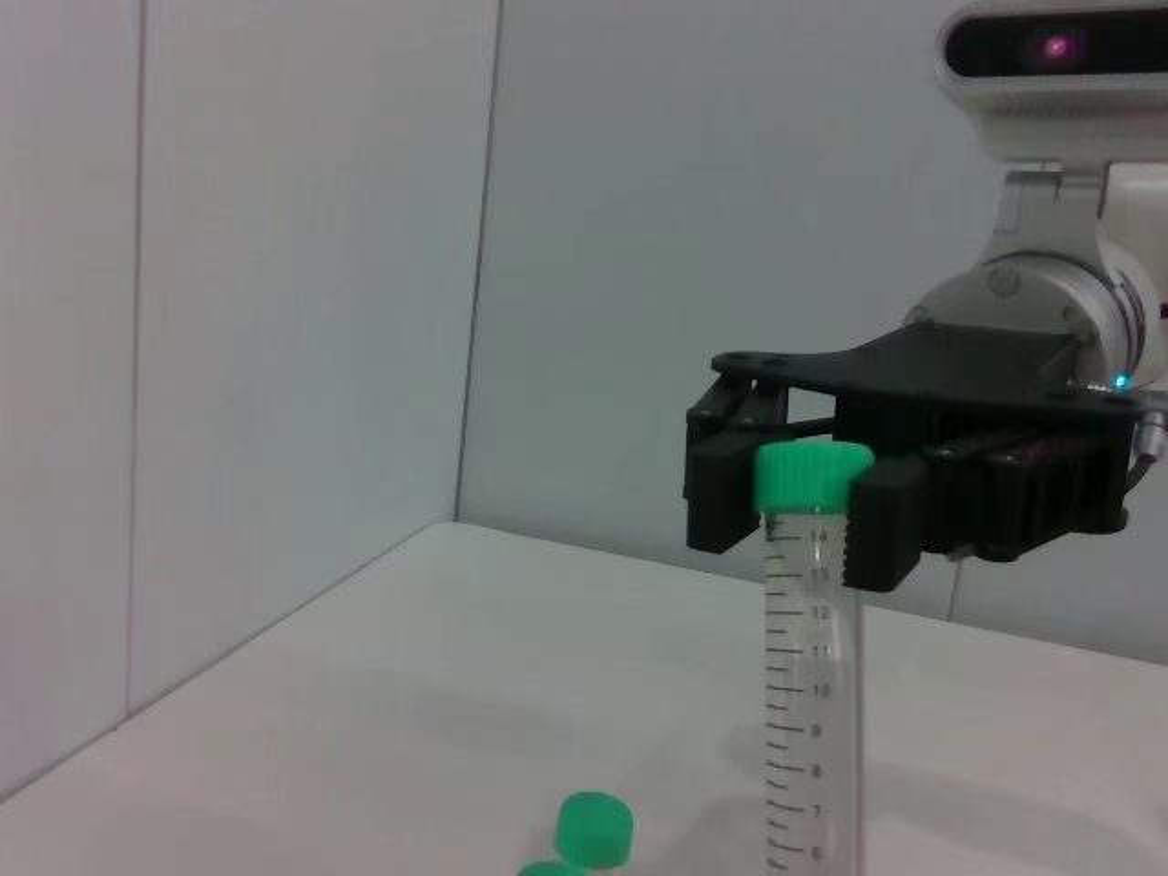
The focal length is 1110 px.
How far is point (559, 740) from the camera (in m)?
0.576
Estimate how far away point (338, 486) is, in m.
0.708
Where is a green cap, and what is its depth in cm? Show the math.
Pixel: (594, 829)
Edges: (557, 831), (632, 831)
Size in the image = 632 - 557 = 75 px
Real size ≈ 2.0 cm
Distance = focal length × real size / size in the image = 1110 × 2.0 / 75 = 29.6 cm
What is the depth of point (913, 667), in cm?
72.4
